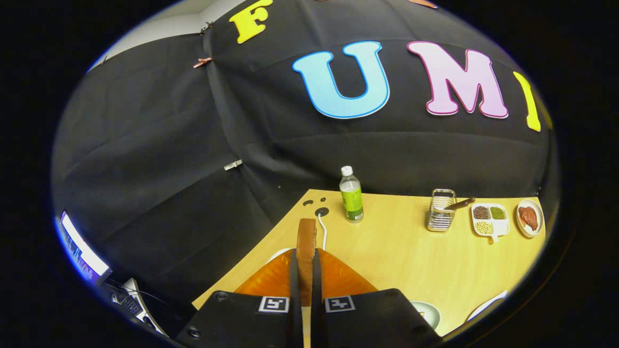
**Compare the wooden table at 414,254 with the orange toaster at 343,278: which one is closer to the camera?**
The orange toaster, by the look of it.

**Estimate how far from the lens the spot at 405,77 is.**
It's roughly 407 mm from the lens.

**From where the camera stands, is the spot at 440,258 or the spot at 430,227 closer?**
The nearer one is the spot at 440,258.

**closer one? the spot at 365,201 / the spot at 283,279**
The spot at 283,279, it seems.

**what is distance of the spot at 311,66 to the camera**
About 531 mm.

**Depth estimate for the spot at 185,201, please.**
Depth: 639 mm.

**What's the spatial distance between the wooden table at 414,254 and the orange toaster at 343,278?**
My estimate is 397 mm.

**How far off is the spot at 311,66 from the spot at 185,201?**
I get 826 mm.

